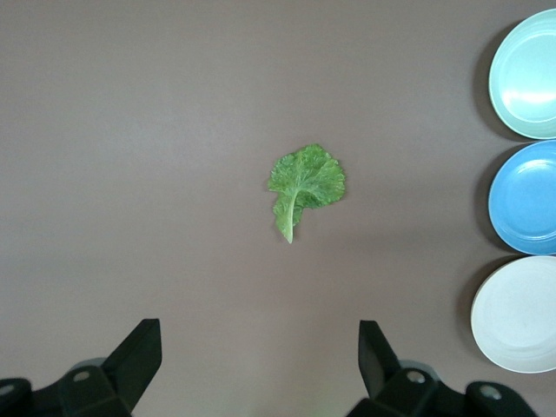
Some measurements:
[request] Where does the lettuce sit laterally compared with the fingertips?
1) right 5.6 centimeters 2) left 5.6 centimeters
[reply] 1)
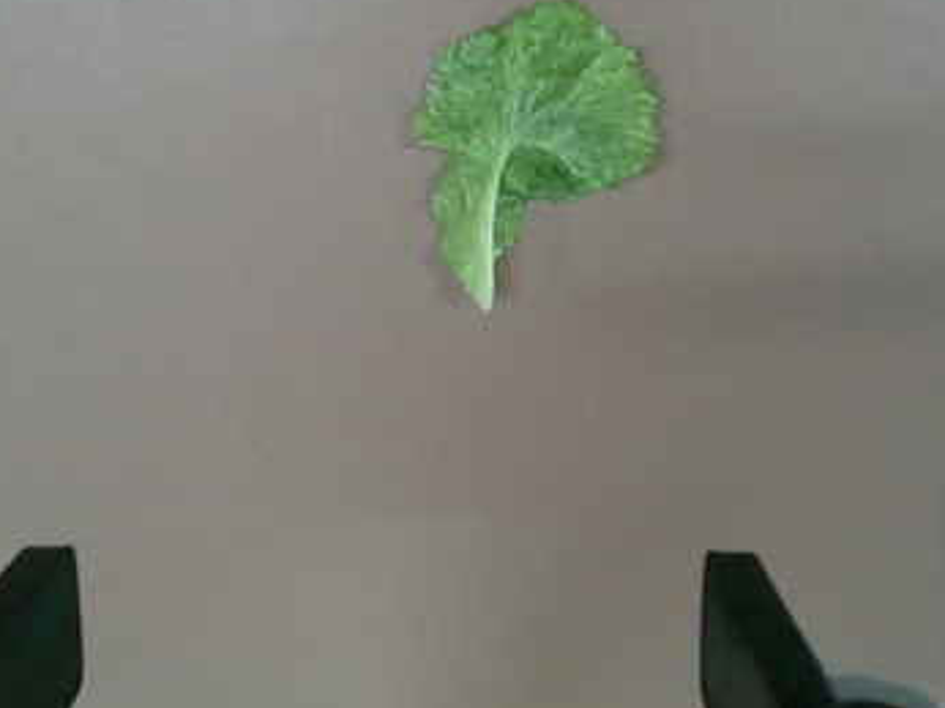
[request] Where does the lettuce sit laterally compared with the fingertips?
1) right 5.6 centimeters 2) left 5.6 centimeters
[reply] 1)
